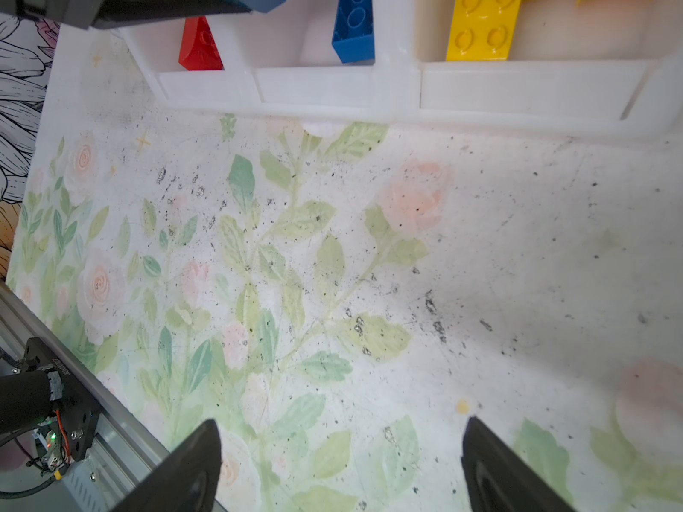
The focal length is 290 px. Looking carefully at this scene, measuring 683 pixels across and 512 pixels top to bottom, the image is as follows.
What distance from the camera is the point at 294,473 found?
213 mm

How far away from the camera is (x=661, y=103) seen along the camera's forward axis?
0.117m

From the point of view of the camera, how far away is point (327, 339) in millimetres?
213

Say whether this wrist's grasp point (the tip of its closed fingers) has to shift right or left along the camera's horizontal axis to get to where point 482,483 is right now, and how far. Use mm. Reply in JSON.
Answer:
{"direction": "right", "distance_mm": 40}

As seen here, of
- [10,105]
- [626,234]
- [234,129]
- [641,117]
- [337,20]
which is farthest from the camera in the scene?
[10,105]

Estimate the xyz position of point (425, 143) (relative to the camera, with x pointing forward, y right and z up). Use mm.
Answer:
(197, 57, 70)

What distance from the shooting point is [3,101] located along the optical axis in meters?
0.485

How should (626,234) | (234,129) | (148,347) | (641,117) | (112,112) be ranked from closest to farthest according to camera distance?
(641,117)
(626,234)
(234,129)
(148,347)
(112,112)

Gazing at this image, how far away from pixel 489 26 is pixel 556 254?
0.386ft

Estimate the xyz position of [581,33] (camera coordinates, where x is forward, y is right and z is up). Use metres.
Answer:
(0.163, 0.131, 0.114)

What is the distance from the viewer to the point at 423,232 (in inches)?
7.50

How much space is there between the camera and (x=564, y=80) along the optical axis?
130mm

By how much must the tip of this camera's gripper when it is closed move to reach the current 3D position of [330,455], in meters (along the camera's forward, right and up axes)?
(0.110, -0.007, -0.081)

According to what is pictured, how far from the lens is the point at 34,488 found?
1.179ft

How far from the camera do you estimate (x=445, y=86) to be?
0.502 feet

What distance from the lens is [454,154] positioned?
0.188m

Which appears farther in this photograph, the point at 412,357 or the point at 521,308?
the point at 412,357

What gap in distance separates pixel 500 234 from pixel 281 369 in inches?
7.17

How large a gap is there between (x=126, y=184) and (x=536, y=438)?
45.5 centimetres

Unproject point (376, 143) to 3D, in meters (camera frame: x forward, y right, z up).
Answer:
(0.213, 0.025, 0.076)

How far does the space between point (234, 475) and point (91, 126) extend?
45.9 centimetres

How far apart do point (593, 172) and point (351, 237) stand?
143 millimetres

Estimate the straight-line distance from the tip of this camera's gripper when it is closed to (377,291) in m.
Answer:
0.116

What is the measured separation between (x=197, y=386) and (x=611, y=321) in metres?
0.312

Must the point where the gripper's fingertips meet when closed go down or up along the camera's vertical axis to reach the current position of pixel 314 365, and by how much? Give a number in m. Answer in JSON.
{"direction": "down", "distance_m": 0.023}

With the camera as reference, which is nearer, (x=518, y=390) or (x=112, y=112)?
(x=518, y=390)
